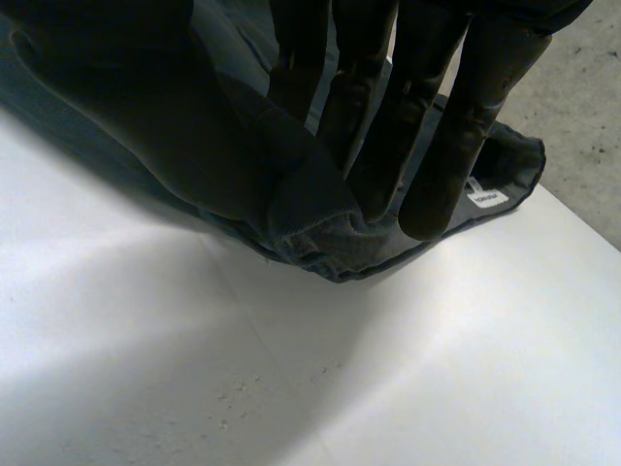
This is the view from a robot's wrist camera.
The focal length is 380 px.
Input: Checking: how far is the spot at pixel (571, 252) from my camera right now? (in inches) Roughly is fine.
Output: 16 in
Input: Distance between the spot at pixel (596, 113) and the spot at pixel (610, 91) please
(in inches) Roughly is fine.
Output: 1 in
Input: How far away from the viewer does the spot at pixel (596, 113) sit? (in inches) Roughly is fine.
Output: 19 in
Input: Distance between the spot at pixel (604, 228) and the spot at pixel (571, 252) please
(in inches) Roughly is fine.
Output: 6 in
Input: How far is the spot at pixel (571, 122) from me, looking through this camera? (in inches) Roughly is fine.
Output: 20 in
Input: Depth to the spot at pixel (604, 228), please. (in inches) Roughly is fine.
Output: 20 in
